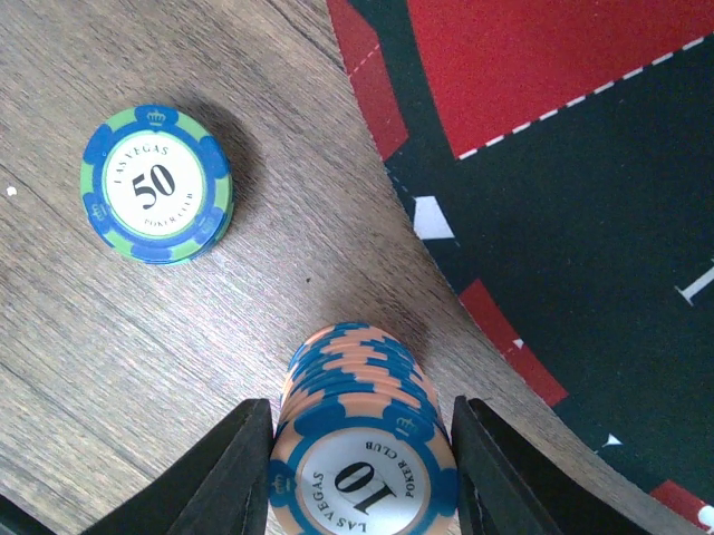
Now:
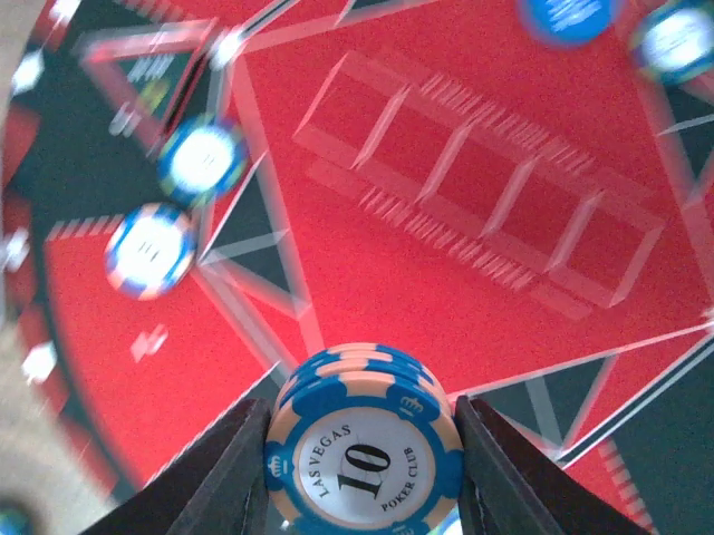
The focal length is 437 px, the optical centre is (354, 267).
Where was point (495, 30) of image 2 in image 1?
out of view
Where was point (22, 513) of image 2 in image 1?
[231, 146]
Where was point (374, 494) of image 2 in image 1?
moved
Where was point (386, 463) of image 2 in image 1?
moved
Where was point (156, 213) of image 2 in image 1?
out of view
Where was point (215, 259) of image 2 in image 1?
out of view
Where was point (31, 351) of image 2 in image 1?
out of view
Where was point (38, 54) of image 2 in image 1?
out of view
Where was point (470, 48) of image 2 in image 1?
out of view
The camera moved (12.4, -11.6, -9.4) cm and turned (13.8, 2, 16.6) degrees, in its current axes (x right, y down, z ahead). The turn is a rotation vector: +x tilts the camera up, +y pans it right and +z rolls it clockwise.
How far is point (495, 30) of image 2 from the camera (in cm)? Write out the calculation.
Match in image 1: out of view, so can't triangulate
Depth by eye ~ 22.7 cm
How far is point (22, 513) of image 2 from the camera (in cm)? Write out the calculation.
Match in image 1: (231, 146)
Lens distortion: small
With the camera's turn undone = (231, 146) rotated by (-13.8, -2, -16.6) degrees = (204, 293)
Parallax in y = 293 - 513 = -220 px
Pixels from centre = 293 - 267 = 26 px
Depth = (focal length * move down - pixels from centre * move ahead) / parallax = (437 * (-11.6) - 26 * (-9.4)) / (-220) = (-5069.2 - (-244.4)) / (-220) = -4824.8 / (-220) = 21.9 cm
